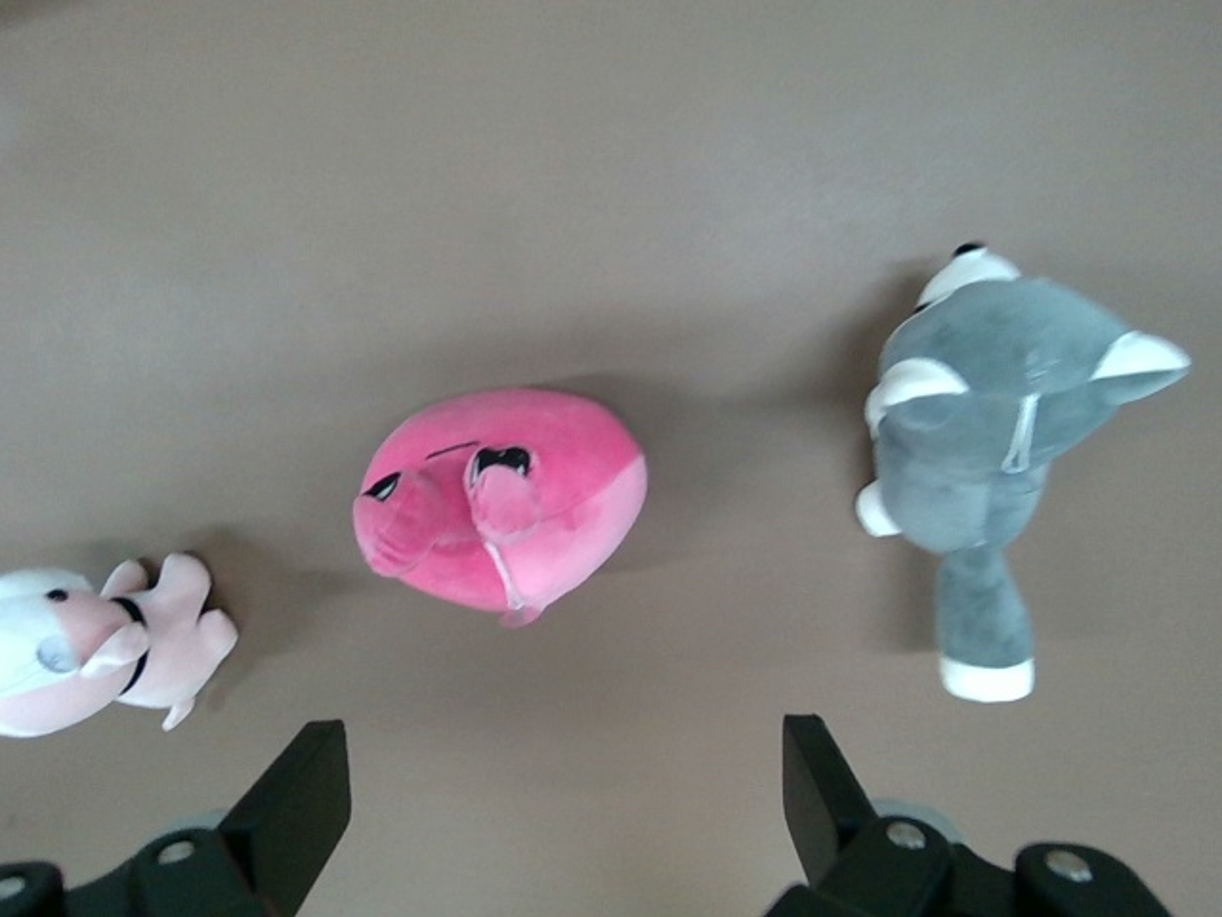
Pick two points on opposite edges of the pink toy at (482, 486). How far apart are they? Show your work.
True size ≈ 16.0 cm
Edges: (382, 445), (619, 542)
Size in the image = √((619 - 382)² + (542 - 445)²) = 256 px
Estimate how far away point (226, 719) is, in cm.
65.7
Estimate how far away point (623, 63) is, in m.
0.487
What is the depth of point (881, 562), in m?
0.553
